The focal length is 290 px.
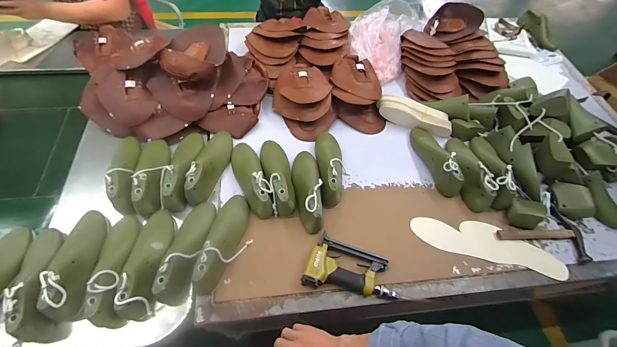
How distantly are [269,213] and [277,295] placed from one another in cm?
20.7

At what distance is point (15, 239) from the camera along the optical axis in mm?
730

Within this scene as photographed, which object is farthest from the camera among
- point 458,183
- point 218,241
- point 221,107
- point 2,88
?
point 2,88

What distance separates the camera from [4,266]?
0.678m

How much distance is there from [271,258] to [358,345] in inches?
12.72

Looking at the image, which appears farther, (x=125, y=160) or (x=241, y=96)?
(x=241, y=96)

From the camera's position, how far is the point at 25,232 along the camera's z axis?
0.754m

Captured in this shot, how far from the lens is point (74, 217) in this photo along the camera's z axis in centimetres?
79.2

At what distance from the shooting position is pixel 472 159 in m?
0.873

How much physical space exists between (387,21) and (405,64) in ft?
0.863

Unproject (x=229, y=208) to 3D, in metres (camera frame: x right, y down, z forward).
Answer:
(-0.220, 0.095, 0.797)

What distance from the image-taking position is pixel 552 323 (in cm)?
126.4

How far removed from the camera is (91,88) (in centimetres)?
88.9

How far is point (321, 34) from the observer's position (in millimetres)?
1135

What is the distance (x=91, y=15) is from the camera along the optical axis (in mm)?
1116

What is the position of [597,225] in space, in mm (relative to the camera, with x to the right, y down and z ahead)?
(790, 142, 804)

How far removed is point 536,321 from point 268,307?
127.7 cm

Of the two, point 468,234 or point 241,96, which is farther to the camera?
point 241,96

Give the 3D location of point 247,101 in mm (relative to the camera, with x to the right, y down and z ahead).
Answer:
(-205, -242, 964)

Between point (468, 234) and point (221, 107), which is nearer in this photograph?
point (468, 234)

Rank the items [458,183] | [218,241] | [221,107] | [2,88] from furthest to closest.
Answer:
[2,88] → [221,107] → [458,183] → [218,241]

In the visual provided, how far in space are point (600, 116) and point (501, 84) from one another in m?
0.385

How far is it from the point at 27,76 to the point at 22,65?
4.69 inches
